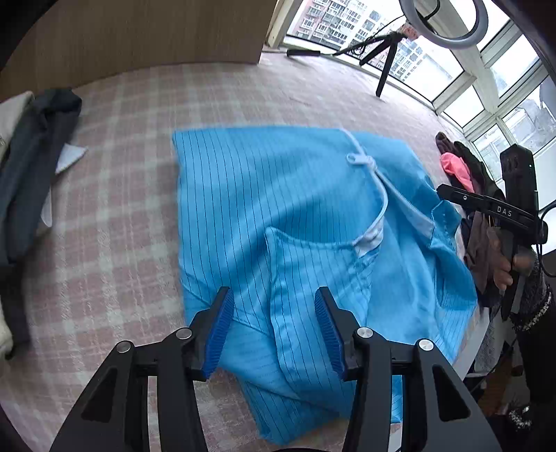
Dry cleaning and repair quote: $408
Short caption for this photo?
Robot gripper over a crumpled blue garment
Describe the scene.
A blue garment with thin light stripes lies crumpled on a plaid-covered surface, with two black gripper fingers reaching toward it. Dark fabric is bunched at the left, and at the right there is another black gripper-like device with a hand beside it. Windows at the top right show buildings outside.
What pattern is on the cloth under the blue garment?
Plaid
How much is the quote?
$408
Tell me the distance from the camera to the blue pinstriped zip-front garment at (x=278, y=215).
11.9 cm
Does the spot at pixel (x=312, y=166) sit beyond the 8.7 cm mark from the camera? True or false?
true
How far off is the spot at pixel (x=353, y=272) from whoever took this picture?
12.4 cm
